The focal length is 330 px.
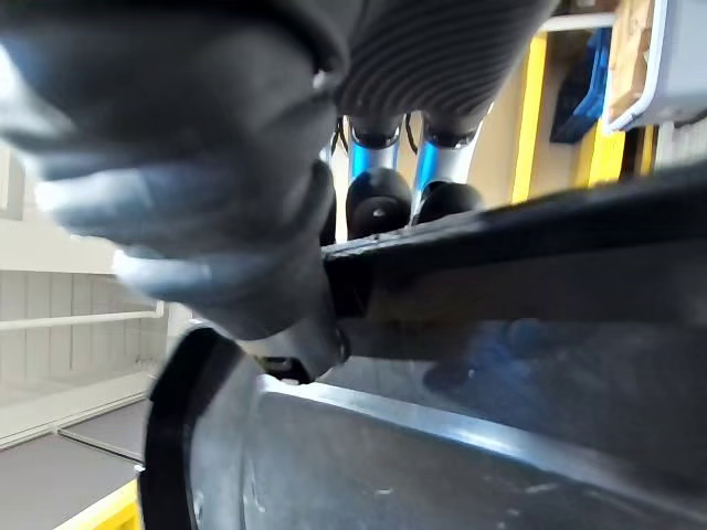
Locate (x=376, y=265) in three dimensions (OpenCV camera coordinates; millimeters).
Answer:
(10, -4, 103)

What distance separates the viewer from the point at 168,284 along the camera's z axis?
65 mm

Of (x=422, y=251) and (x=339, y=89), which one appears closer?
(x=339, y=89)

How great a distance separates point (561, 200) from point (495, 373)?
5.2 centimetres

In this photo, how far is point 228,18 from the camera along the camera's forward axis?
0.04 meters

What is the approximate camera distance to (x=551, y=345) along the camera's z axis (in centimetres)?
9.2

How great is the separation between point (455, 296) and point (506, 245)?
2.2 centimetres

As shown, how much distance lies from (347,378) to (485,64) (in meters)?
0.10

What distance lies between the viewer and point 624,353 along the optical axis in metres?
0.08

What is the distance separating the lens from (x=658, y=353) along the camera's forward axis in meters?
0.08

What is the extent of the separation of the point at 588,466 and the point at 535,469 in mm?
13

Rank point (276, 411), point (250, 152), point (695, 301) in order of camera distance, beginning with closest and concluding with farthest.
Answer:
1. point (250, 152)
2. point (695, 301)
3. point (276, 411)

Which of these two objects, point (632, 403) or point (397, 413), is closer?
point (632, 403)

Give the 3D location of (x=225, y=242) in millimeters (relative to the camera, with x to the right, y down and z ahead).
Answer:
(-20, -6, 57)

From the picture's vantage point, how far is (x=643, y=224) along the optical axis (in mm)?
73

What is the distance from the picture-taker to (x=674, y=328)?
76 millimetres

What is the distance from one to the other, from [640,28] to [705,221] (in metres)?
1.21

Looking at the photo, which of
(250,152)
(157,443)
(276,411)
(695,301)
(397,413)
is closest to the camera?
(250,152)

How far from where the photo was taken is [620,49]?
95.1 centimetres

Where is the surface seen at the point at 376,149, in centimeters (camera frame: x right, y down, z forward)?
(1.2, -4.5, 11.9)

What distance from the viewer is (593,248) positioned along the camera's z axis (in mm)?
81

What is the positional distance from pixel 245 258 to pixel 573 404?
0.297ft

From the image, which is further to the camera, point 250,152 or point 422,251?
point 422,251
